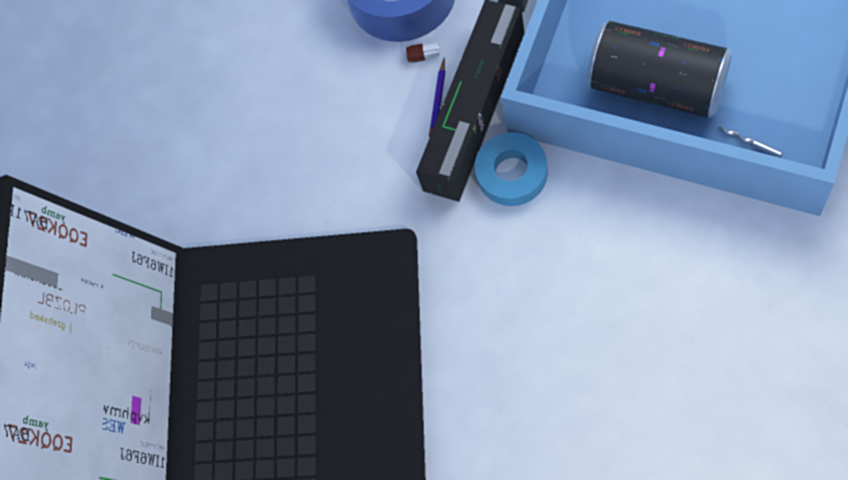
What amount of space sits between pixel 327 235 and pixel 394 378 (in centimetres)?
15.7

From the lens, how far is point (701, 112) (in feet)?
3.589

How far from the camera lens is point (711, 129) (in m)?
1.122

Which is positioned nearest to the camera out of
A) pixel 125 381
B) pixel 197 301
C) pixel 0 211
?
pixel 0 211

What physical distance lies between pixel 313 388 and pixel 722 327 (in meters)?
0.370

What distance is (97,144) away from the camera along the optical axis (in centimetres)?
121.9

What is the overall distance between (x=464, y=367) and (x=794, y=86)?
1.348ft

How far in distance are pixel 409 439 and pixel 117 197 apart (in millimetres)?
394

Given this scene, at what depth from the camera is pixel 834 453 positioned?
1.004m

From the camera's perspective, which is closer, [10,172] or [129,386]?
[129,386]

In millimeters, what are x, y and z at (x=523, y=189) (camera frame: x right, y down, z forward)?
(93, -47, 1111)

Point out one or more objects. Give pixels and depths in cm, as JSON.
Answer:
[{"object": "plug", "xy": [421, 52], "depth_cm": 118.7}]

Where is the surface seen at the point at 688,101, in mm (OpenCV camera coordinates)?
(242, -127, 1087)

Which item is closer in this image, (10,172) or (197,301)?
(197,301)

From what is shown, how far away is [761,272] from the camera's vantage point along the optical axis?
106.9 cm

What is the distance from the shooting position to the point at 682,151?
1056mm

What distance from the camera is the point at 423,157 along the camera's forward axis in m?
1.106

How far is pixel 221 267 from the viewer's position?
1.136m
